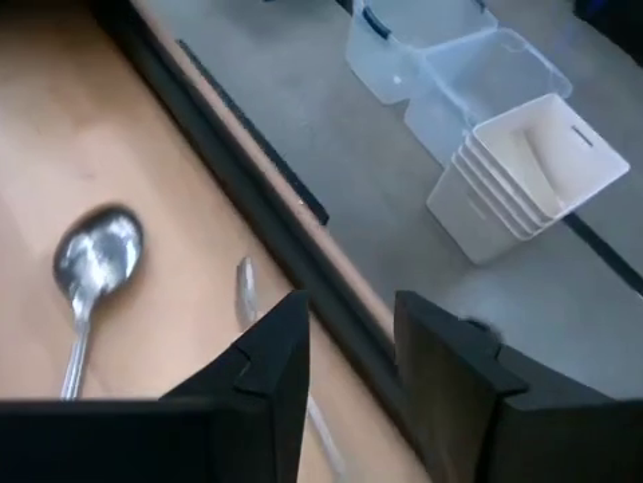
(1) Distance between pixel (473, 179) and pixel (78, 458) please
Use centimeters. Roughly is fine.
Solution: 128
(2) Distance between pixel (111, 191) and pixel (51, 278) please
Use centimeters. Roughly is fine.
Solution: 6
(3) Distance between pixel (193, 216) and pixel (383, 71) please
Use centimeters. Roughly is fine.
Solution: 141
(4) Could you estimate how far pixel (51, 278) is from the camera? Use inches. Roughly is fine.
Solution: 8
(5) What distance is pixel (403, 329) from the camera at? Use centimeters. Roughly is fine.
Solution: 9
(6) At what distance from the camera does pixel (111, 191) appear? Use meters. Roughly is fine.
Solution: 0.23
